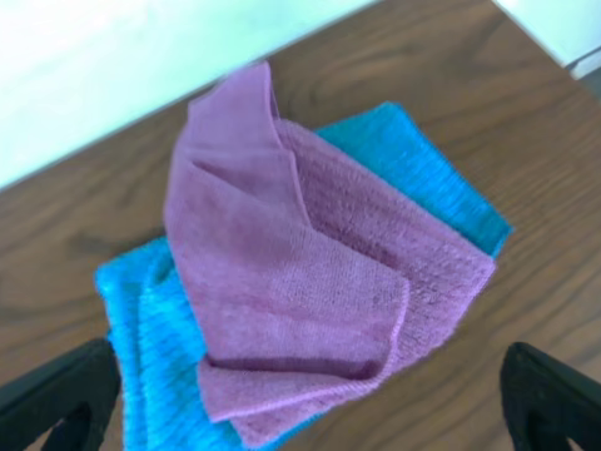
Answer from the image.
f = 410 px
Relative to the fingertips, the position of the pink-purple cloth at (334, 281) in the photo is higher.
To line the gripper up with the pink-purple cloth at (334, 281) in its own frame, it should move 16 millimeters to the right and 47 millimeters down.
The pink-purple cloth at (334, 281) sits 124 millimeters from the gripper's fingertips.
